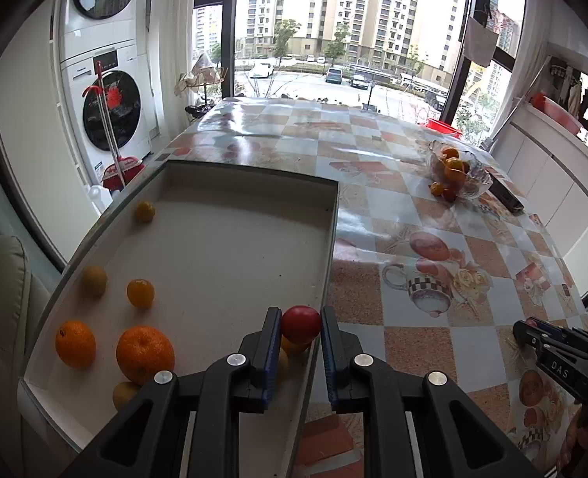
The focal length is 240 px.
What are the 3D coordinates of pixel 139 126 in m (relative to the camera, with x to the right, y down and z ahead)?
(-1.074, -0.799, 1.296)

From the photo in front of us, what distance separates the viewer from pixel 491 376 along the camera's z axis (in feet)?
0.43

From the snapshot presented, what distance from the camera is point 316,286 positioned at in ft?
0.62

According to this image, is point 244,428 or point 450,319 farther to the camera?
point 450,319

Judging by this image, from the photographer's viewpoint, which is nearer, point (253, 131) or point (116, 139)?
point (253, 131)

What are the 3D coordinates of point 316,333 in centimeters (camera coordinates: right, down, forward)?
(1.1, 4.5, 11.0)

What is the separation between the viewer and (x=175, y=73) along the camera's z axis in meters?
1.25

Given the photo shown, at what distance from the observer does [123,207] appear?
199 millimetres

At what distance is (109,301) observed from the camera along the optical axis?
0.16 metres

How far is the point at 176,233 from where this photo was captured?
8.59 inches

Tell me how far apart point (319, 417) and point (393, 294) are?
0.12 meters

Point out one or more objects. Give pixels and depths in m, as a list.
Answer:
- red tomato (300, 324): 0.108 m

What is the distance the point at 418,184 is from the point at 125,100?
1.58 m

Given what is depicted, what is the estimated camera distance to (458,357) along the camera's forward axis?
0.488 ft

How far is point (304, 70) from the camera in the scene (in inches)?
85.83

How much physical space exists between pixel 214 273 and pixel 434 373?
17.3 centimetres

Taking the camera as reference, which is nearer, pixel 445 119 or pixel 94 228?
pixel 94 228

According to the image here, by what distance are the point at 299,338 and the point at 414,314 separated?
4.83 inches
